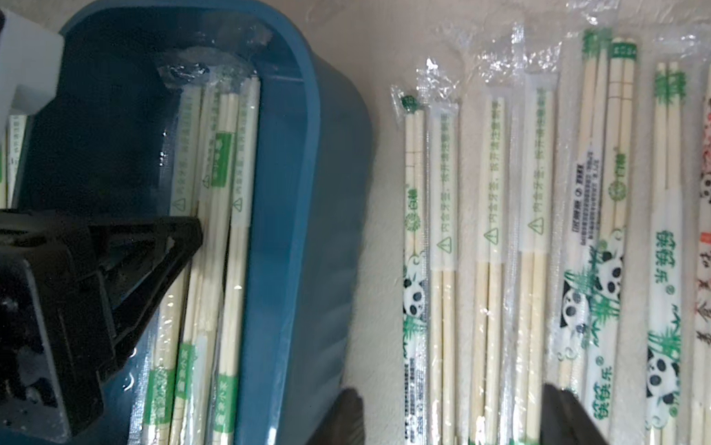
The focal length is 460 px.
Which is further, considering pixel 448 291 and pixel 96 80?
pixel 96 80

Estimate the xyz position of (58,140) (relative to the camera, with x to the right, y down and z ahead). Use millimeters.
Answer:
(-143, -41, 265)

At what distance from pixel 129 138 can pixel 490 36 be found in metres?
0.208

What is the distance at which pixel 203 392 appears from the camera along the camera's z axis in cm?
28.0

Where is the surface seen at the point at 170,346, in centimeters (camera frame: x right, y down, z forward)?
(-9.6, 6.1, 29.2)

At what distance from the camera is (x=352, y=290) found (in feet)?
0.775

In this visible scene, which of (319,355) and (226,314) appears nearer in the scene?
(319,355)

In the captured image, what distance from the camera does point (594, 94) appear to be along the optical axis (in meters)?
0.177

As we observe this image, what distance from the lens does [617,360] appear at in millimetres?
180

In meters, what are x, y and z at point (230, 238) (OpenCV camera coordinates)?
(-0.064, 0.006, 0.273)

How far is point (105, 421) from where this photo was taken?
12.27 inches

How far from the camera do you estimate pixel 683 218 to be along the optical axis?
0.165 meters

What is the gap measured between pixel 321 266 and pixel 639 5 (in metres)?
0.168

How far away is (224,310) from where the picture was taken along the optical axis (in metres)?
0.276

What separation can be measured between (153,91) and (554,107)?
0.225 m

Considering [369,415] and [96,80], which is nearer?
[369,415]

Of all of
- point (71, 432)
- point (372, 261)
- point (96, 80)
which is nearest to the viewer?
point (71, 432)

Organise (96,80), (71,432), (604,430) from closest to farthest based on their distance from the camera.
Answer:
(604,430) < (71,432) < (96,80)

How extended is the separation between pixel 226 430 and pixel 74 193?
0.455 ft

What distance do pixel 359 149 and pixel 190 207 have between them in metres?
0.119

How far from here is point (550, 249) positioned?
0.189 m

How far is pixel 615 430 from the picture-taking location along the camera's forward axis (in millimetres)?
181

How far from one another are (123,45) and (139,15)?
3.8cm
